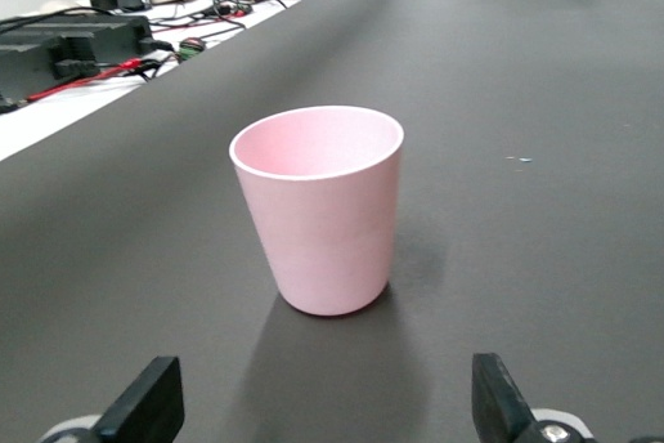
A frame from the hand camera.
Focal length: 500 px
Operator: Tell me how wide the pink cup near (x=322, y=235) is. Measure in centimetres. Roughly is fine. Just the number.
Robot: 6
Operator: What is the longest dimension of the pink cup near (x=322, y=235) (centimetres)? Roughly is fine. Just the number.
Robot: 10
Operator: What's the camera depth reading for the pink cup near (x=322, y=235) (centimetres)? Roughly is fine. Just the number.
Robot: 21
